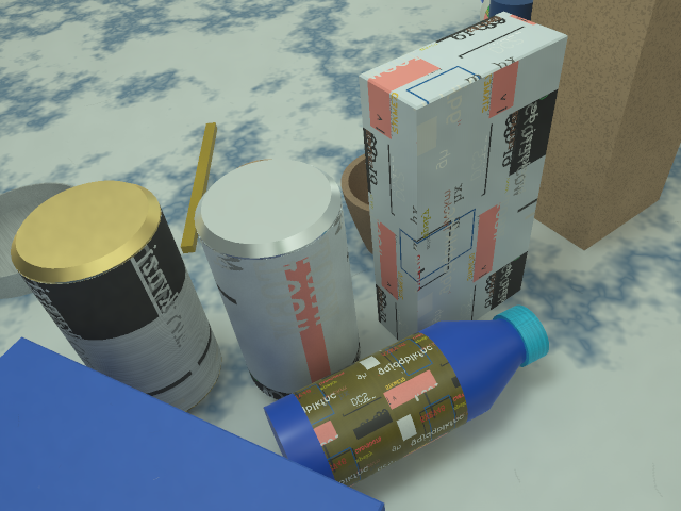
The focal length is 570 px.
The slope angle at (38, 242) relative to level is 0 deg.
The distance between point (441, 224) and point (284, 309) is 8.2 centimetres.
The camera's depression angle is 45 deg.
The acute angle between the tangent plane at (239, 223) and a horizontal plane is 0 deg.
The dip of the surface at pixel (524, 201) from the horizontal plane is 90 deg.
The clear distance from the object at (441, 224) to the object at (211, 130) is 14.8 centimetres.
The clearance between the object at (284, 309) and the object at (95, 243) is 1.6 centimetres.
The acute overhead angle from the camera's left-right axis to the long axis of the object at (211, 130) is 87 deg.
